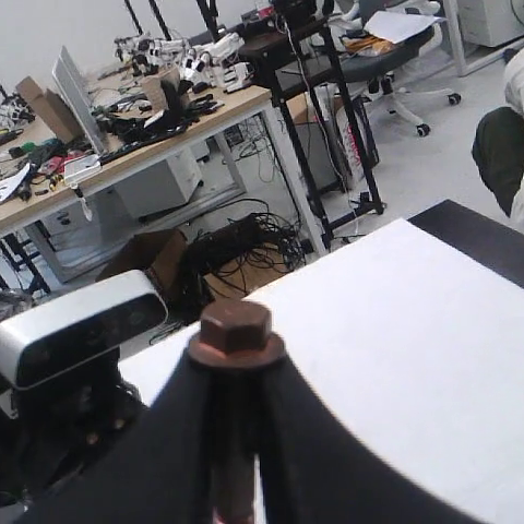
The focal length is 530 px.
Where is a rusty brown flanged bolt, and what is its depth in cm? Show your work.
Position in the image: (237, 337)
Edge pixels: (236, 300), (236, 367)
Size in pixels = 367 - 300 = 67 px
True size ~ 1.4 cm
Depth = focal length * true size / size in pixels = 530 * 1.4 / 67 = 11.1 cm
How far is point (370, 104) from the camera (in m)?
3.051
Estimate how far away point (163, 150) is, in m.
1.723
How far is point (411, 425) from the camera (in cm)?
49.2
